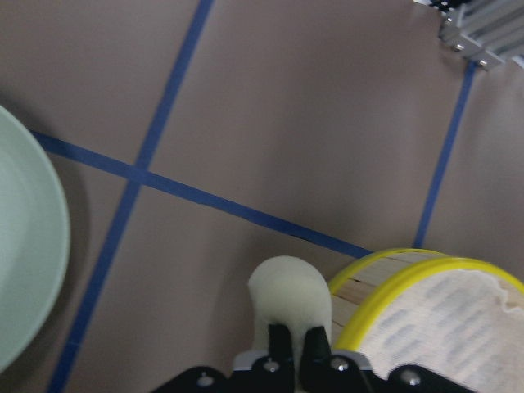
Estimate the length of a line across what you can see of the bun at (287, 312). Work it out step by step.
Actual size ≈ 3.5 cm
Opposite edges: (254, 315), (332, 309)
Size in the image = √((332 - 254)² + (315 - 309)²) = 78 px
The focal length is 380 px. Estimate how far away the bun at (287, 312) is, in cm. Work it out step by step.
Distance from the camera = focal length · actual size / size in the image = 380 · 3.5 / 78 = 17.1 cm
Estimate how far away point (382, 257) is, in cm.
30.6
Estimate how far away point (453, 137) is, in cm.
35.7
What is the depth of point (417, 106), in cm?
34.4
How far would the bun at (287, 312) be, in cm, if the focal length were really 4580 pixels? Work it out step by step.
Distance from the camera = focal length · actual size / size in the image = 4580 · 3.5 / 78 = 205.5 cm
